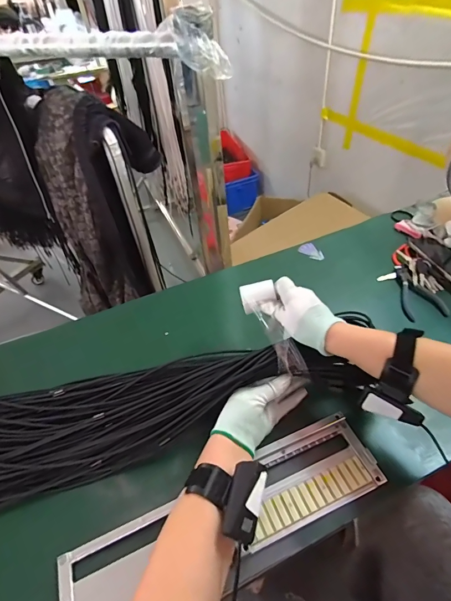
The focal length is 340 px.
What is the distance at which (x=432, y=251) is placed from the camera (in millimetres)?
783

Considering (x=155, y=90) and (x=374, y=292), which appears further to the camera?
(x=155, y=90)

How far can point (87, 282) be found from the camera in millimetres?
1112

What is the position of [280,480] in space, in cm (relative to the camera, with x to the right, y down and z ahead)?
(7.2, 23.4, 44.8)

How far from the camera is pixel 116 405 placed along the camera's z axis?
52.6 centimetres

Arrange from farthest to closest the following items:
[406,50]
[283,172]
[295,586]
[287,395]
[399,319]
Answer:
[283,172] > [406,50] > [295,586] > [399,319] > [287,395]

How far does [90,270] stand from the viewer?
3.556ft

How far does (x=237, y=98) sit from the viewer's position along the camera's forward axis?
6.864 feet

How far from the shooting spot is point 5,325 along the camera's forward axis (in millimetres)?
1661

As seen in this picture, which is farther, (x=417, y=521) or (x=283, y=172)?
(x=283, y=172)

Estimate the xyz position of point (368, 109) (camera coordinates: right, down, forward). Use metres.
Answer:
(0.548, -0.729, 1.301)

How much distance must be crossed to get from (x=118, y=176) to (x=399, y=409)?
2.551ft

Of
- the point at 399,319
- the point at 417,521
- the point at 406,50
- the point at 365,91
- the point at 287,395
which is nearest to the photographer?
the point at 417,521

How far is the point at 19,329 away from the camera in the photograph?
5.437 feet

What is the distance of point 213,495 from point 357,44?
4.977 ft

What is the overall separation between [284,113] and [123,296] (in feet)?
4.340

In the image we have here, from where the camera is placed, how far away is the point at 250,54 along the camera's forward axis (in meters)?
1.826

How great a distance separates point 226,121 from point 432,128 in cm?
148.8

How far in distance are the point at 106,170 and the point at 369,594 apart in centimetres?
95.3

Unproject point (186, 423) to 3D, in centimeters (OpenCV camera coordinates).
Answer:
(-5.3, 16.9, 47.6)

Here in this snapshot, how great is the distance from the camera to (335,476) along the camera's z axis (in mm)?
445

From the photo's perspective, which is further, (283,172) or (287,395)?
(283,172)

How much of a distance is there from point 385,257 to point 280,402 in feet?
1.408
